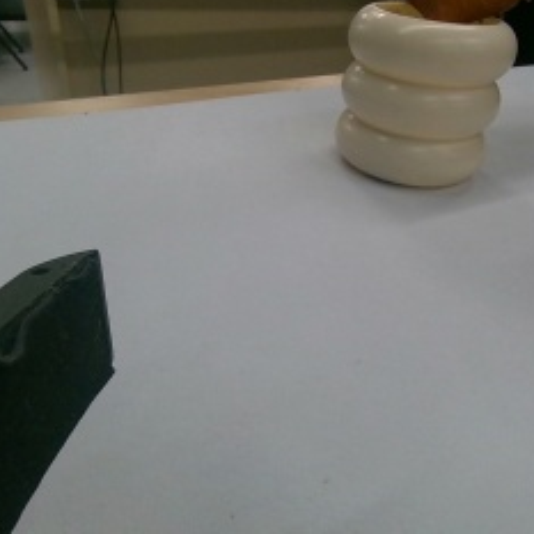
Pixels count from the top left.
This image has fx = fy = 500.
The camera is 0.145 m above the table.
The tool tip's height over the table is 0.080 m.
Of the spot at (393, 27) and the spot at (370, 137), the spot at (370, 137) is lower.
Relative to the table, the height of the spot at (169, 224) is 0.000 m.
